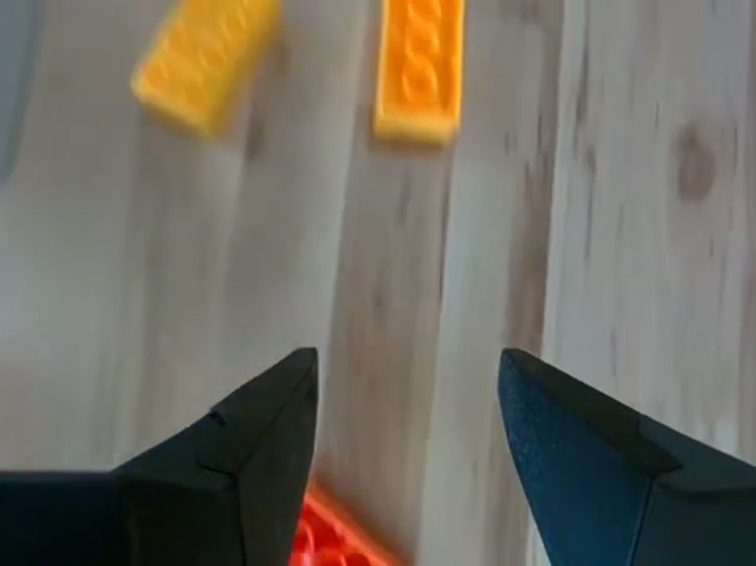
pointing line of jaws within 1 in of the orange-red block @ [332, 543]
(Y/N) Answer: N
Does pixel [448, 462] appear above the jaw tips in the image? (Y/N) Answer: N.
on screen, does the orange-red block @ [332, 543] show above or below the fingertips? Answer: The orange-red block @ [332, 543] appears below the fingertips in the image.
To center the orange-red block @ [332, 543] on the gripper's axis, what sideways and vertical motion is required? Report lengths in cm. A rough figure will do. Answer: Move 2 cm left and 9 cm down.
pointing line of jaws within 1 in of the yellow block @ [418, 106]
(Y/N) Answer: N
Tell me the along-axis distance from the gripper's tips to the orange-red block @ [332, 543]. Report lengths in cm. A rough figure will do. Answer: 4 cm forward.
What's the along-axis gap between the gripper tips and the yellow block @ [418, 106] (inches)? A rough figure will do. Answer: The yellow block @ [418, 106] is 4 in ahead.
